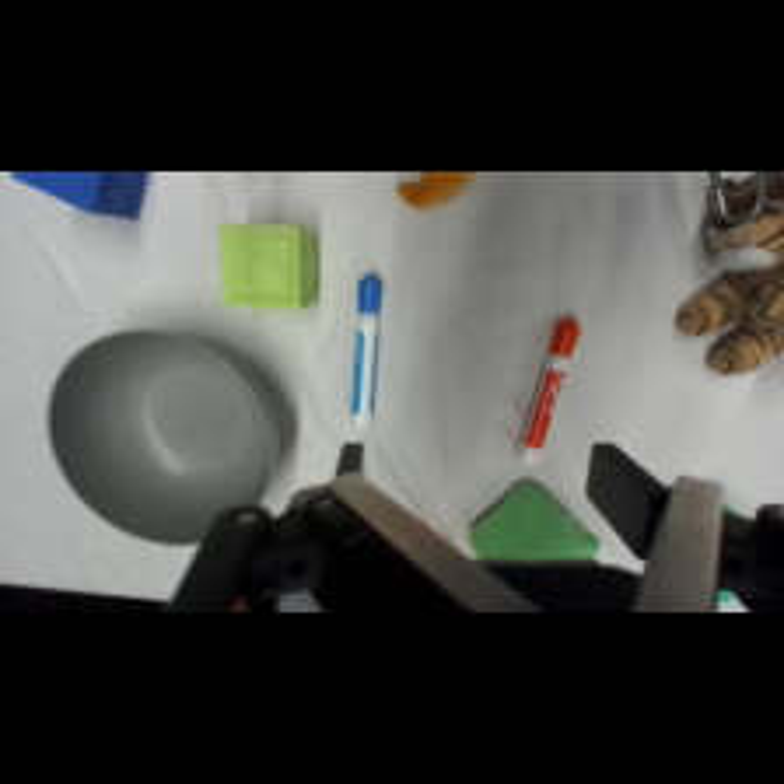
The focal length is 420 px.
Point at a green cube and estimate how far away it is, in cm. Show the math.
Position in the image: (271, 267)
Opposite edges: (267, 225), (267, 306)
Span in pixels = 306 - 225 = 81 px
Real span: about 5.2 cm
Depth = focal length * real span / span in pixels = 420 * 5.2 / 81 = 27.0 cm
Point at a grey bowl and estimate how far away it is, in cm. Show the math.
Position in the image: (162, 432)
Opposite edges: (90, 506), (233, 363)
Span in pixels = sqrt((233 - 90)^2 + (506 - 363)^2) = 202 px
Real span: about 16.3 cm
Depth = focal length * real span / span in pixels = 420 * 16.3 / 202 = 33.9 cm
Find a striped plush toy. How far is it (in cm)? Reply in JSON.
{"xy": [747, 281], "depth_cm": 29.4}
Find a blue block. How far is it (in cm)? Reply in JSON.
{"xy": [85, 190], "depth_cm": 28.3}
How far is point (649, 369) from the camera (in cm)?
33.4
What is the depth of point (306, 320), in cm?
34.4
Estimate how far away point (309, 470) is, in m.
0.38
